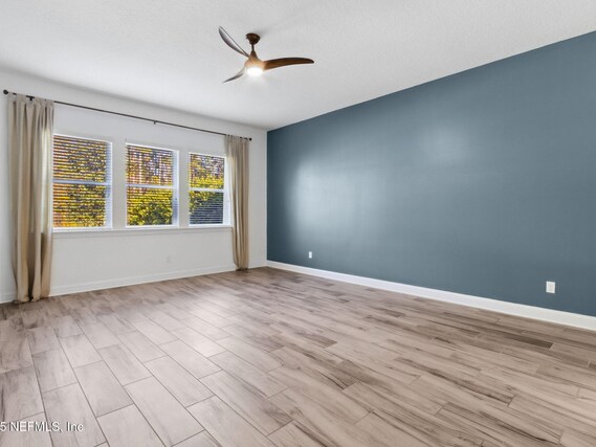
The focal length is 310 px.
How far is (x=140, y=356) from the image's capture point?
242cm

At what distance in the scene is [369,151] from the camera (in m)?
4.80

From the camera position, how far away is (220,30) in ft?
8.25

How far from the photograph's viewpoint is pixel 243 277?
544 centimetres

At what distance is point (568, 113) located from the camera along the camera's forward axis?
3074mm

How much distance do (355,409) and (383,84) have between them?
391cm

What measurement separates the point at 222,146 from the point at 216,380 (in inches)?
186

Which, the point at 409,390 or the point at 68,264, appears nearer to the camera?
the point at 409,390

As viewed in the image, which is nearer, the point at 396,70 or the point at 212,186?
the point at 396,70

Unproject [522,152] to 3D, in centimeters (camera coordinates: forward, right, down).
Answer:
(335, 248, -79)

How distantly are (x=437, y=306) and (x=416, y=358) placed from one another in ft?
5.21

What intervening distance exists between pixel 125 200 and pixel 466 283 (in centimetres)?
503

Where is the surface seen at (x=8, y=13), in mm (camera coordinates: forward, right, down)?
(2696, -2507, -1827)

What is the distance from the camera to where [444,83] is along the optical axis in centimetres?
394

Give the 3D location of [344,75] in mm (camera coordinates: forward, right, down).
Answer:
(3882, 587, -1877)

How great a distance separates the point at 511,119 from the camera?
3415 mm

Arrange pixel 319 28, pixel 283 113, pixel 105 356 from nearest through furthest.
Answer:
pixel 105 356, pixel 319 28, pixel 283 113

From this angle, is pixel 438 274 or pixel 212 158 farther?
pixel 212 158

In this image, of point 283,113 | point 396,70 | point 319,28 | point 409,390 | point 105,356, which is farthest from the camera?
point 283,113

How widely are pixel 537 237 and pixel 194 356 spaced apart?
3.62 m

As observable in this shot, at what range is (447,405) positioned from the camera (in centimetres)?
178

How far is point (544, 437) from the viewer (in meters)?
1.52

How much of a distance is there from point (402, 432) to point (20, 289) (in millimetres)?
4598
